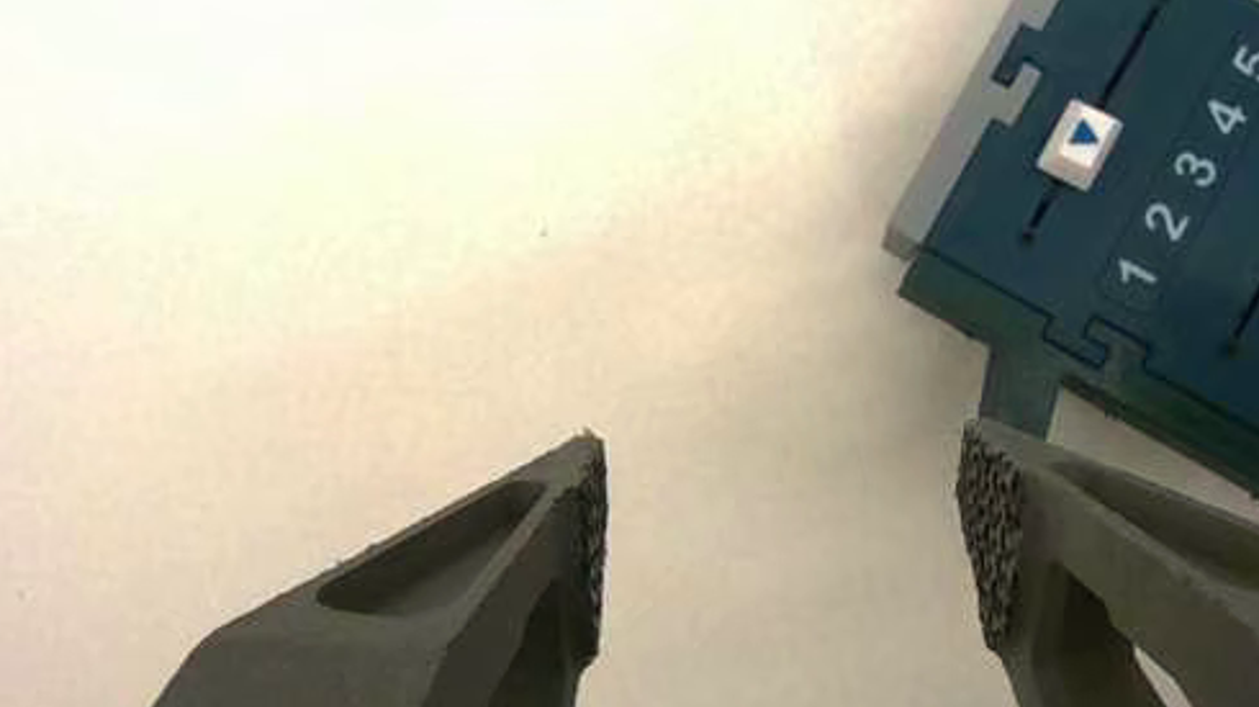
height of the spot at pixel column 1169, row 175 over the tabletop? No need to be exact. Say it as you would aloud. Eighty-seven millimetres.
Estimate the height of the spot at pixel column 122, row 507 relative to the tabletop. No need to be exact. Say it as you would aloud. Zero millimetres.
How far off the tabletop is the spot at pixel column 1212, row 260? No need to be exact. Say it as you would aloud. Eighty-seven millimetres.
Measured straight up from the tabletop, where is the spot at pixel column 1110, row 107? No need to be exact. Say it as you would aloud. Eighty-seven millimetres.
